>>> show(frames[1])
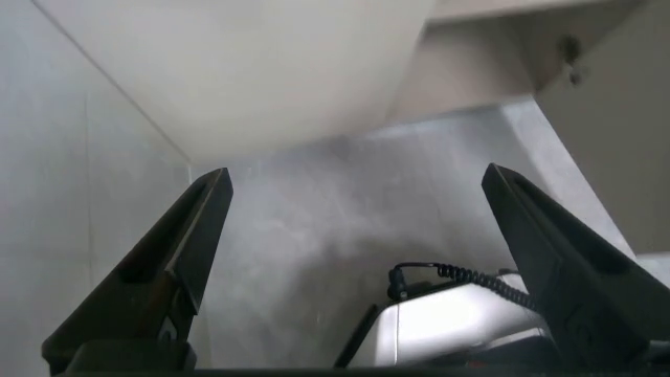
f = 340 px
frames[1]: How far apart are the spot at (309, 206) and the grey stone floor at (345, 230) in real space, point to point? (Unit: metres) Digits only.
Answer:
0.100
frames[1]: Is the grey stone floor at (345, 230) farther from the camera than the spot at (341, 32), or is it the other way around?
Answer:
grey stone floor at (345, 230)
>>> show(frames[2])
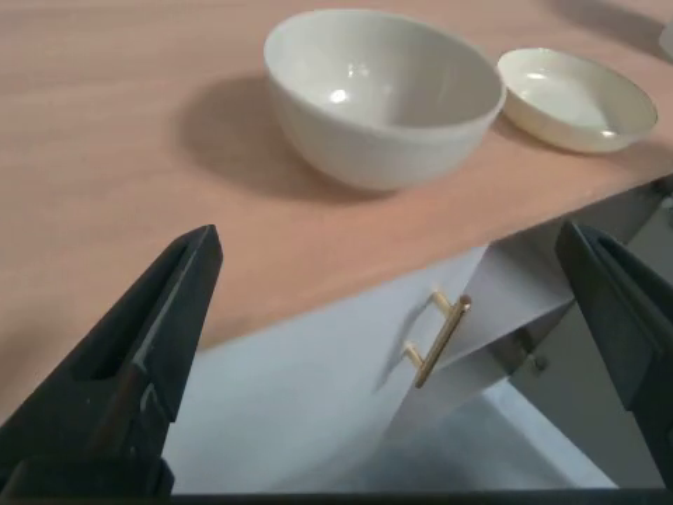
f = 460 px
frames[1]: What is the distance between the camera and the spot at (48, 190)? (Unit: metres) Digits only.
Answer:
0.311
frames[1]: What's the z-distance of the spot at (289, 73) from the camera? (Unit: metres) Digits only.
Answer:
0.480
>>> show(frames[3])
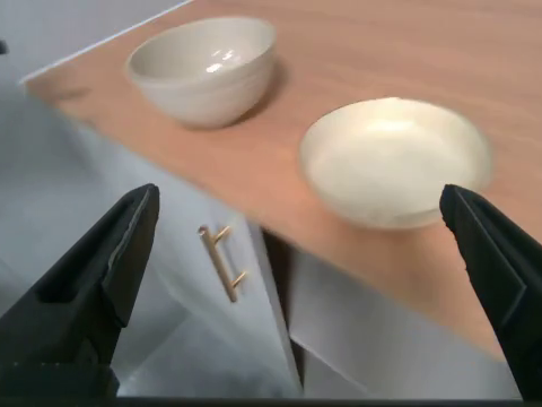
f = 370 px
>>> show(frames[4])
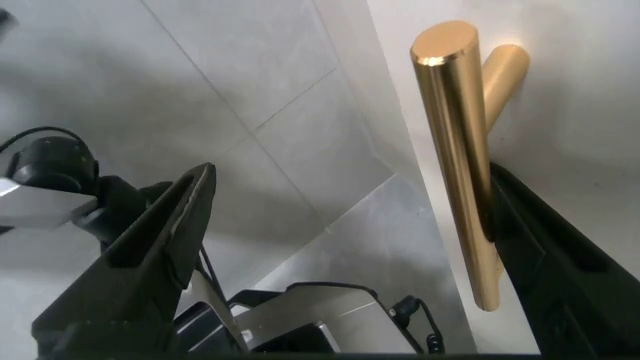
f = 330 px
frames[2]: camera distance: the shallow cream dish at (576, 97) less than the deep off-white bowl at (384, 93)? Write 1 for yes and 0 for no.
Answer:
0
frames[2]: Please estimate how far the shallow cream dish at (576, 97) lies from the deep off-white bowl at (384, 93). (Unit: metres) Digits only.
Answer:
0.233
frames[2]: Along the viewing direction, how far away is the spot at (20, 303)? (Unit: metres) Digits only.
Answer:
0.198
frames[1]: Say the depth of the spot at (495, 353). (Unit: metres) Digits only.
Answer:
0.499
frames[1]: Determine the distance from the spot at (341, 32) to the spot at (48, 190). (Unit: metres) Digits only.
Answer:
0.356
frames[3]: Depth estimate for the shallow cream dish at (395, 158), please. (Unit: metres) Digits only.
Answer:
0.317
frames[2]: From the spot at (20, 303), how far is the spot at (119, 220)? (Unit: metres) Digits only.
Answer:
0.061
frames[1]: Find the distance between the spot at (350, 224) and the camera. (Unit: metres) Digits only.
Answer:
0.784
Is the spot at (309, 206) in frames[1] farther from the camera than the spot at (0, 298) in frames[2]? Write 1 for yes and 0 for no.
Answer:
1
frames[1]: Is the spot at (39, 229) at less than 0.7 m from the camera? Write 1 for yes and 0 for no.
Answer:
1
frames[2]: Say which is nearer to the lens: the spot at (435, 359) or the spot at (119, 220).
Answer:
spot at (119, 220)
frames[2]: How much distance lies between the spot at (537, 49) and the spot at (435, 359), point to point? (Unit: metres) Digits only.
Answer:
0.312
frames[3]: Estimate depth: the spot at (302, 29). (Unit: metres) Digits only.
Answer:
0.577
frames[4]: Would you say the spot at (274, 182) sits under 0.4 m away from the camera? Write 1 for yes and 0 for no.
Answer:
0
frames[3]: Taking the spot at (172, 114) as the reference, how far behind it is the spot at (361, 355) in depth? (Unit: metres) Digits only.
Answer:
0.204
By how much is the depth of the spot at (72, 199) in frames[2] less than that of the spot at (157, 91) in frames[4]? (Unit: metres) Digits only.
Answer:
0.282
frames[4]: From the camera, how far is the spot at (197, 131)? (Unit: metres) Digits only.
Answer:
0.593
